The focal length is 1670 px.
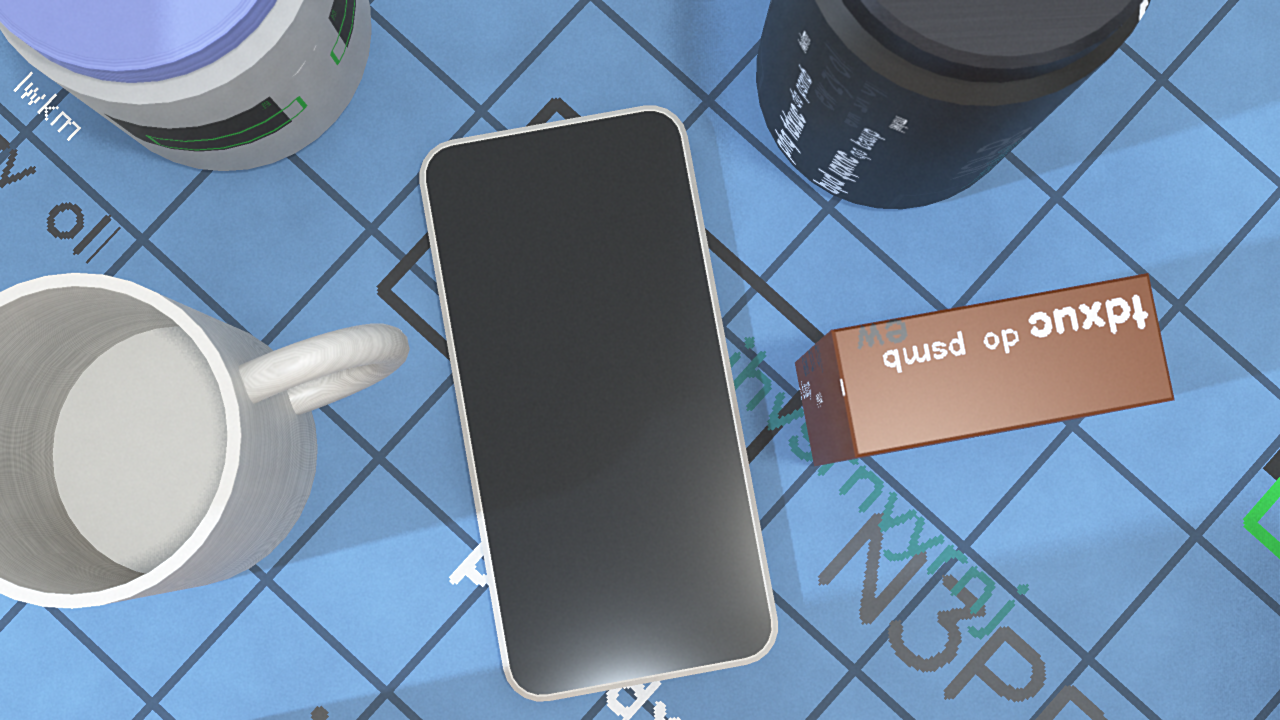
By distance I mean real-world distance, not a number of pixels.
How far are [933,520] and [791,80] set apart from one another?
13.5 centimetres

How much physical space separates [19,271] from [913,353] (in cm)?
25.7

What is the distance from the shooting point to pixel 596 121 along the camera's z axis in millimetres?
469

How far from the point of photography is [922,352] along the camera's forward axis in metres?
0.381

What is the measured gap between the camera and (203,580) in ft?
1.412

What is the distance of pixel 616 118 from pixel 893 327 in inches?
4.91

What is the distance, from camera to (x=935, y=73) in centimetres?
34.1

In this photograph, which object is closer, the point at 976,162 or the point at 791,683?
the point at 976,162

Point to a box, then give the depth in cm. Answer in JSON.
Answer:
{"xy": [983, 369], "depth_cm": 38.0}

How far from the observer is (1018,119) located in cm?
36.8

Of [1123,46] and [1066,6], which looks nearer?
[1066,6]

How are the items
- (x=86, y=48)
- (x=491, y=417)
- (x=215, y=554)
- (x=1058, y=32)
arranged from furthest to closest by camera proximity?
(x=491, y=417) → (x=215, y=554) → (x=86, y=48) → (x=1058, y=32)

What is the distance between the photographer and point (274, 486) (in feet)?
1.380

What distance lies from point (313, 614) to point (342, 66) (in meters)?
0.151

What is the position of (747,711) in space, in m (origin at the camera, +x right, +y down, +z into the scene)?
(0.030, 0.098, 0.463)

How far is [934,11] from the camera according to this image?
0.328 metres

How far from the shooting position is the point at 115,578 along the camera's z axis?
434 mm

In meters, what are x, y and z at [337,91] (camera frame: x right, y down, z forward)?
(-0.083, -0.073, 0.456)
